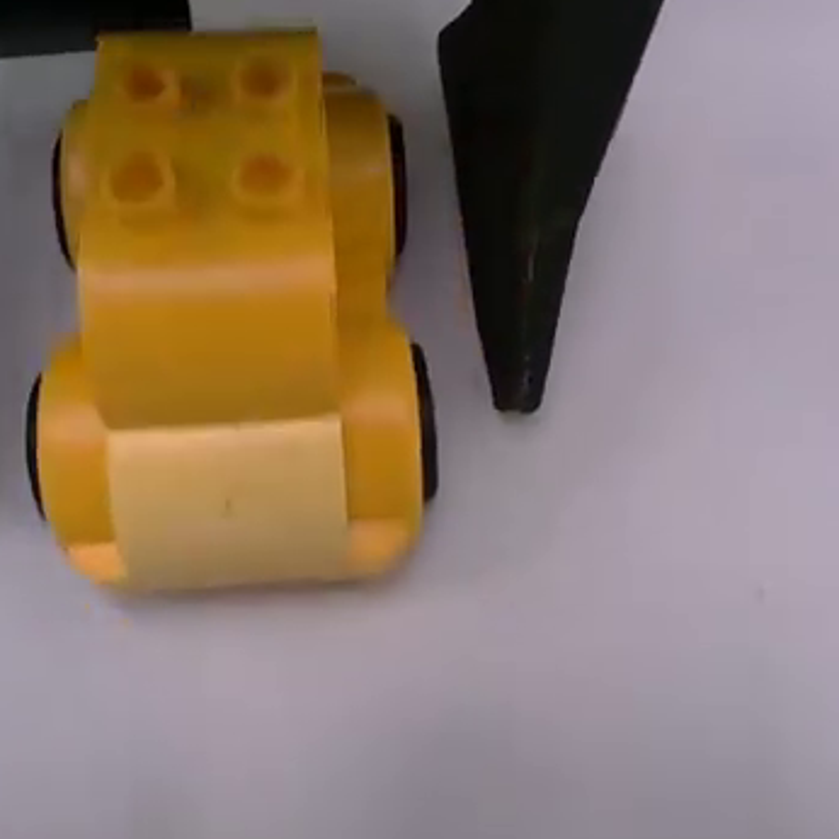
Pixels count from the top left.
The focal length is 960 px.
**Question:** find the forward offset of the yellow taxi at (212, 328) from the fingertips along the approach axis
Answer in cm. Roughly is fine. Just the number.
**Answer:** 4

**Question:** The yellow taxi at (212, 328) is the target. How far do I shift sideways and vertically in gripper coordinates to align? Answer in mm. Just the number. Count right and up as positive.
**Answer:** [-26, 21]

